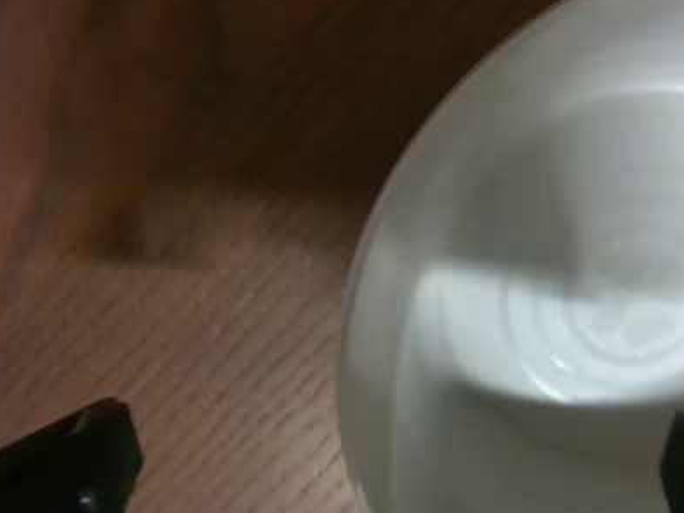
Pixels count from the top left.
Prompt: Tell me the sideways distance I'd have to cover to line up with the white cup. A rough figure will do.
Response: Compared with the fingertips, the white cup sits off to the side by 2 inches right.

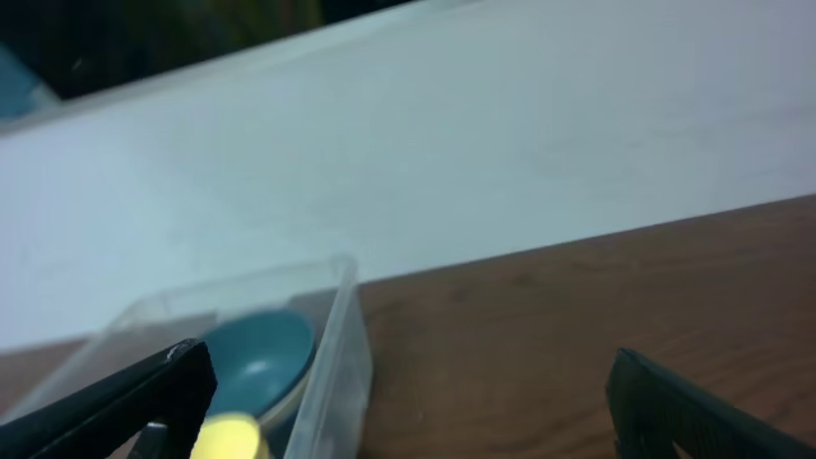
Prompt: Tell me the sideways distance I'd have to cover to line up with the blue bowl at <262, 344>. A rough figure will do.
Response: Compared with the fingertips, the blue bowl at <262, 344> sits off to the side by 6 inches left.

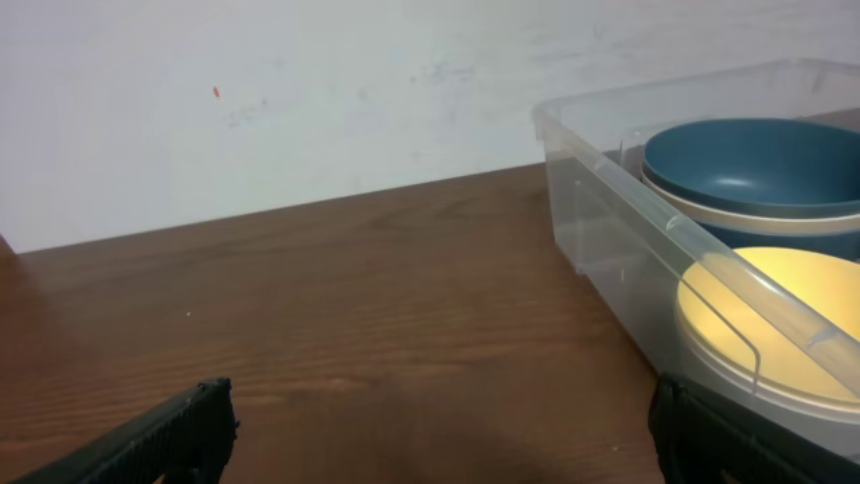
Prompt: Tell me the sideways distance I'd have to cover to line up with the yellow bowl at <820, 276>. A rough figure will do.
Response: Compared with the fingertips, the yellow bowl at <820, 276> sits off to the side by 9 inches right.

